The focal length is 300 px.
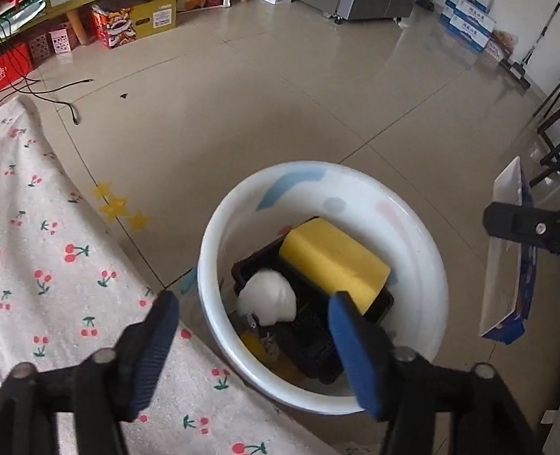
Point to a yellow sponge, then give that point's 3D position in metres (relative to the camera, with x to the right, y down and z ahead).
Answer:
[332,262], at (0.041, 0.027, 0.226)

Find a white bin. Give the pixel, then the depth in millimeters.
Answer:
[424,256], 229 millimeters

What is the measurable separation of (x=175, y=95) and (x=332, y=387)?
0.740 metres

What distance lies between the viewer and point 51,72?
652mm

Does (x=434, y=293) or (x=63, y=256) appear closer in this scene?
(x=63, y=256)

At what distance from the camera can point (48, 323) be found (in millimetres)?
124

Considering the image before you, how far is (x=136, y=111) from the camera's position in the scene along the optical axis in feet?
2.063

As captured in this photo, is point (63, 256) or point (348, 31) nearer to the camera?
point (63, 256)

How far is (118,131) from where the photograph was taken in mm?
589

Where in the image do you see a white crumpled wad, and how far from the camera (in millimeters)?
(268, 298), 198 millimeters

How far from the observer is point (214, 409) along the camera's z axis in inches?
5.13

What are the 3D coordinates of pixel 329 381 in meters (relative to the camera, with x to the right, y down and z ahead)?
(0.038, 0.112, 0.195)

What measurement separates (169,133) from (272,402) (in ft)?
2.015

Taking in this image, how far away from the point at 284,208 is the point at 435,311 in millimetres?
157

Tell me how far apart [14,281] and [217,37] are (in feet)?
3.388

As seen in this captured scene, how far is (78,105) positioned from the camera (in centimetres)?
60.4

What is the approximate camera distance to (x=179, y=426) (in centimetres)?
12.1

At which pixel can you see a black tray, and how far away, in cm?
(313,344), 21.2 cm

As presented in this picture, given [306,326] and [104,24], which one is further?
[104,24]

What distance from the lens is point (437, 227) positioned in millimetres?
657

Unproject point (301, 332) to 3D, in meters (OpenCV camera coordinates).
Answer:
(0.017, 0.080, 0.216)
